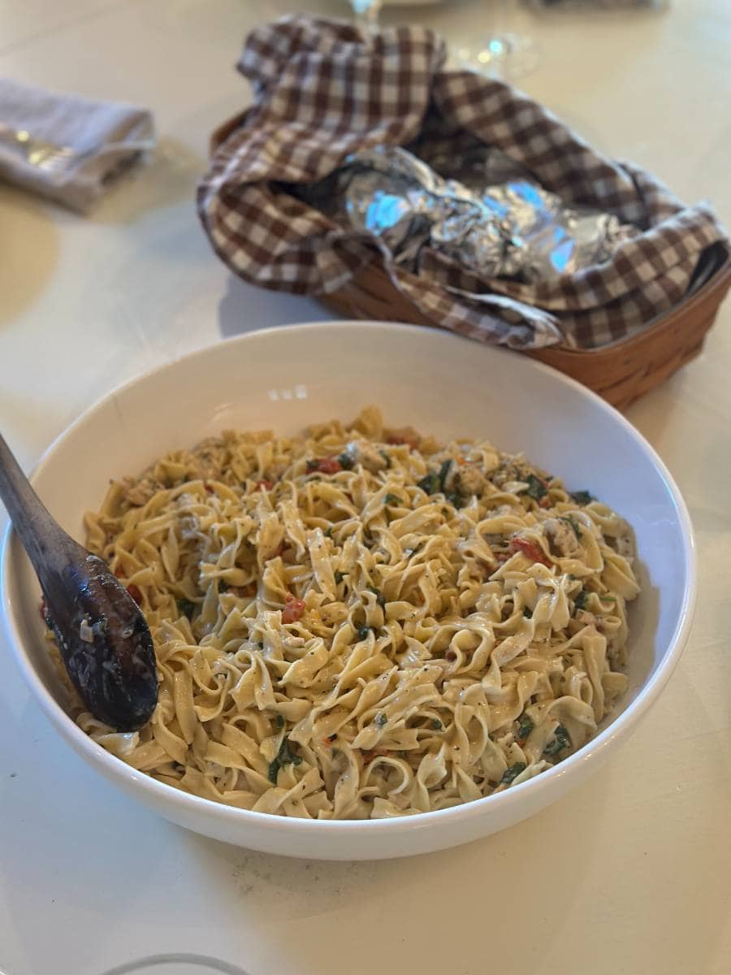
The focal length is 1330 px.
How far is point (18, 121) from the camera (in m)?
1.053
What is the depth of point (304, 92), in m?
0.967
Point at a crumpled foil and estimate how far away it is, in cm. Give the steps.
Location: (468, 214)
Endpoints: (313, 187), (634, 234)
Size in pixels = sqrt((634 - 313)**2 + (234 - 187)**2) = 324 px
Physical size ~ 21.3 cm
Distance = focal length * physical size / size in pixels = 1330 * 21.3 / 324 = 87.4 cm
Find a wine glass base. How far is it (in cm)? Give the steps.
Location: (501, 58)
Endpoints: (455, 60), (539, 54)
Size in pixels = sqrt((539 - 455)**2 + (60 - 54)**2) = 84 px
Physical size ~ 7.4 cm
Distance = focal length * physical size / size in pixels = 1330 * 7.4 / 84 = 117.2 cm
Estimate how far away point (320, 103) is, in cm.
96.5
